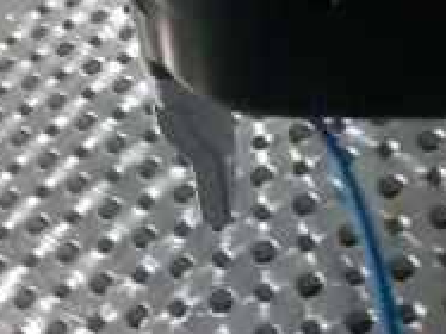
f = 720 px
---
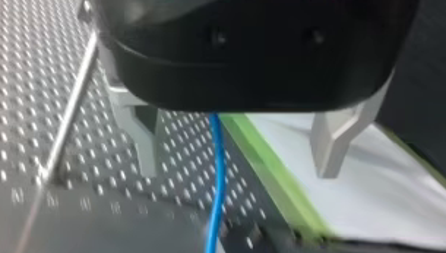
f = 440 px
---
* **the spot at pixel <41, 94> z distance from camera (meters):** 0.363
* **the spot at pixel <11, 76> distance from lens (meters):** 0.365
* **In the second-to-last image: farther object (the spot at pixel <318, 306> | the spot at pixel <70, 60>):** spot at pixel <70, 60>
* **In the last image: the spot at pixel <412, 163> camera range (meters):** 0.719
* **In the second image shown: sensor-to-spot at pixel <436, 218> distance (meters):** 0.555
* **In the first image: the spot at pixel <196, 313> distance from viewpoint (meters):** 0.226
